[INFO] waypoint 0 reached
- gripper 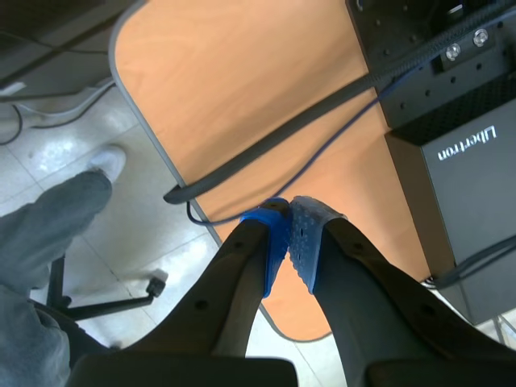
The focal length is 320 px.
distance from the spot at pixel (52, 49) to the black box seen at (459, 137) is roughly fifty-eight centimetres
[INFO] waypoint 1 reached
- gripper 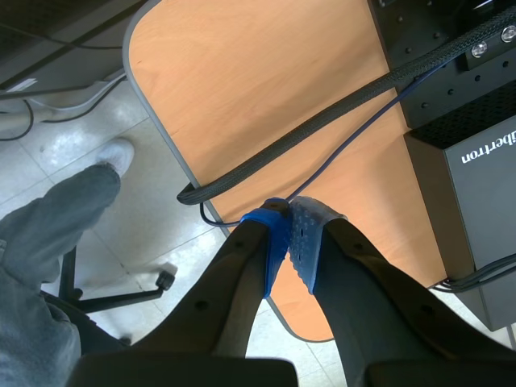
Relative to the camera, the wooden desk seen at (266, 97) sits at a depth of thirty-three centimetres.
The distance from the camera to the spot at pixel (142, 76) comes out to thirty-one centimetres.
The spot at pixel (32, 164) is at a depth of one hundred two centimetres.
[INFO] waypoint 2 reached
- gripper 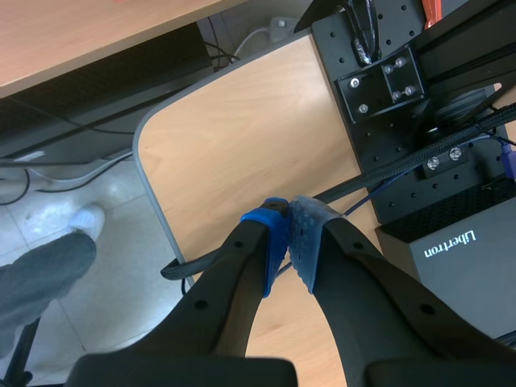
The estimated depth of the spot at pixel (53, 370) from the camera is one hundred nine centimetres.
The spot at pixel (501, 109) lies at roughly twenty-eight centimetres from the camera.
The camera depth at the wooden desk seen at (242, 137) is thirty-six centimetres.
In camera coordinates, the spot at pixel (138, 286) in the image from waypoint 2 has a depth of one hundred nine centimetres.
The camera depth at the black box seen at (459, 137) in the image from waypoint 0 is twenty-nine centimetres.
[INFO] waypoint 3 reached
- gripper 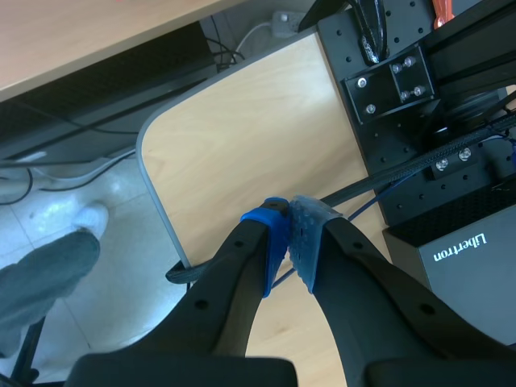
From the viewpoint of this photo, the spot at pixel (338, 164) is thirty-seven centimetres away.
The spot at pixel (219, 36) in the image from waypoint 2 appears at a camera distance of one hundred two centimetres.
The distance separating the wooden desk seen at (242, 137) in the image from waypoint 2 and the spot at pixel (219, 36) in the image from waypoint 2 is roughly eighty-one centimetres.
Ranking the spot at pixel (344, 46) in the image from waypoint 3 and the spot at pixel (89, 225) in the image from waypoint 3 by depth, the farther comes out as the spot at pixel (89, 225) in the image from waypoint 3.
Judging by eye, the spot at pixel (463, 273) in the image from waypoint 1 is thirty-seven centimetres from the camera.
